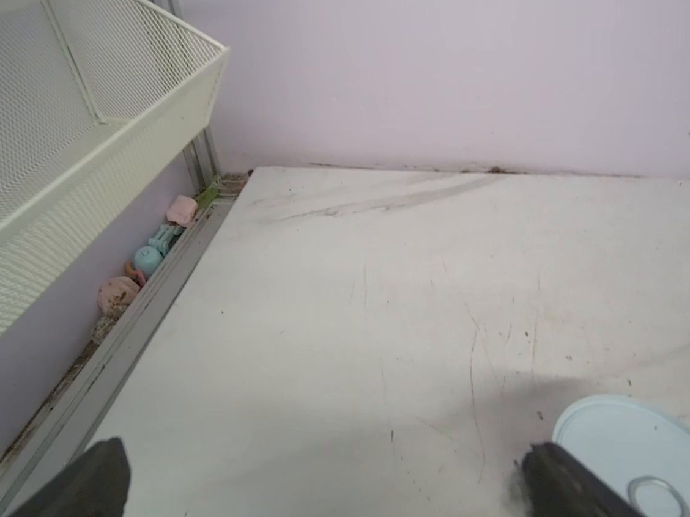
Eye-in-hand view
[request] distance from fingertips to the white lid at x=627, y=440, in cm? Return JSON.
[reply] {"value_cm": 17.6}
